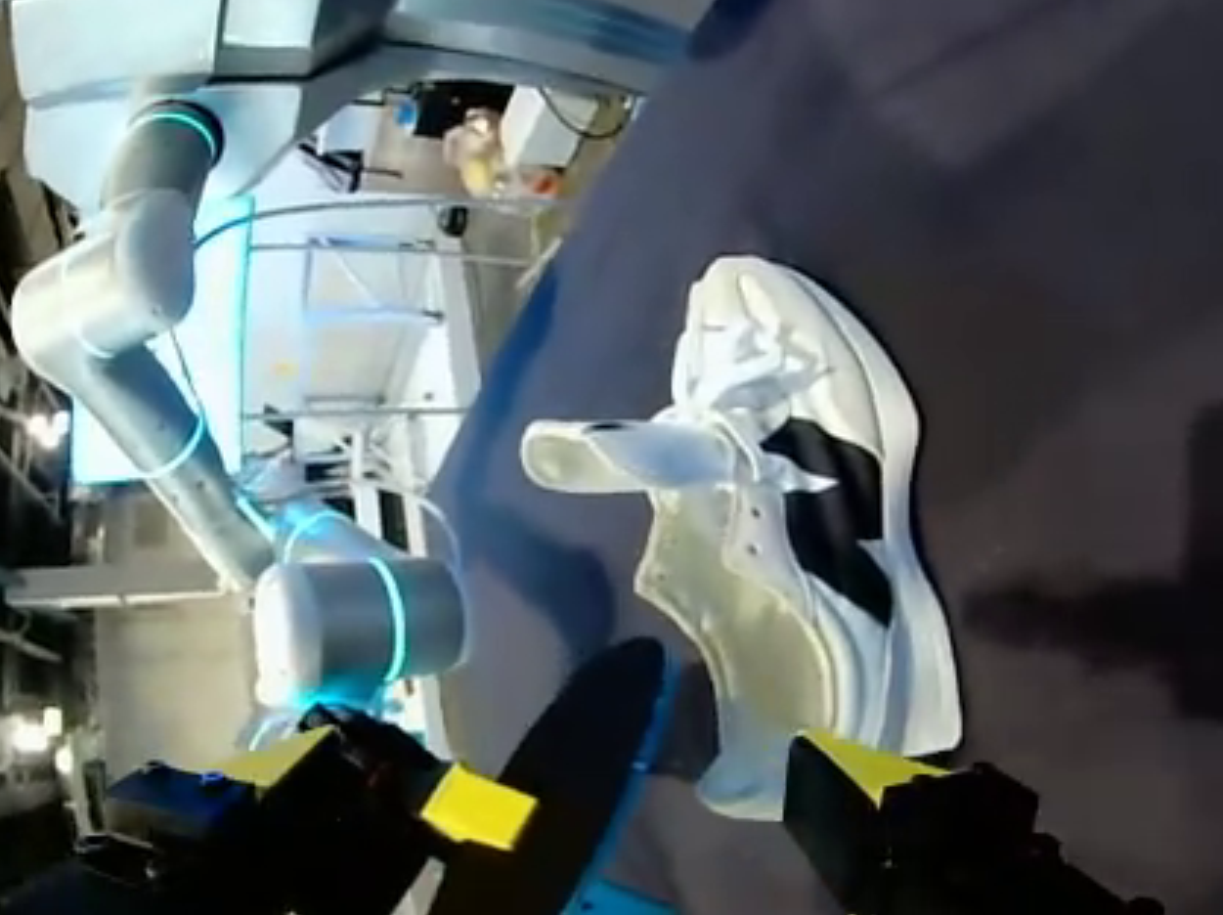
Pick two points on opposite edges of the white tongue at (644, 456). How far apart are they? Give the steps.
Real size ≈ 8.8 cm
Opposite edges: (520, 456), (728, 456)
Apparent size = 728 - 520 = 208 px
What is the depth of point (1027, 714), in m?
0.207
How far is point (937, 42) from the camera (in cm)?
20.7
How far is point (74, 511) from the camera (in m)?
4.931
